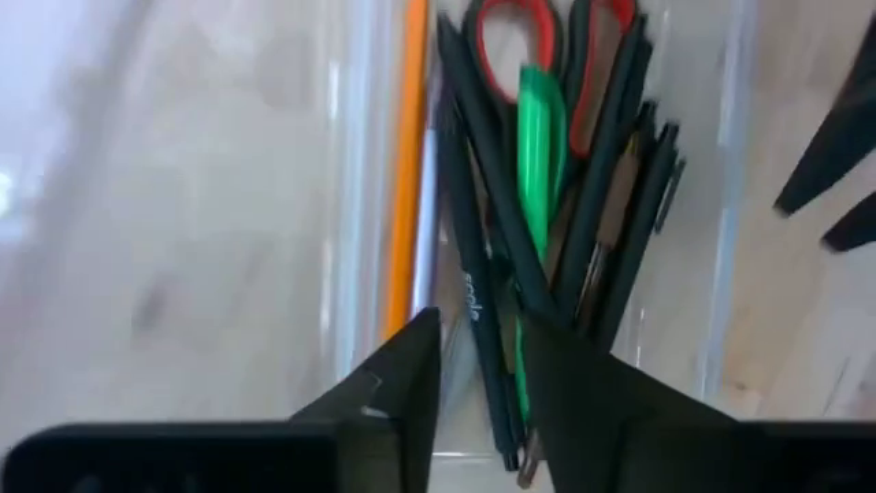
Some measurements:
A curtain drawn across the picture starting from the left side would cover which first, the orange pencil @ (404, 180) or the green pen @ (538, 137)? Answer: the orange pencil
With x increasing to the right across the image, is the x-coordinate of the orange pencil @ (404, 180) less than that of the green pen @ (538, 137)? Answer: yes
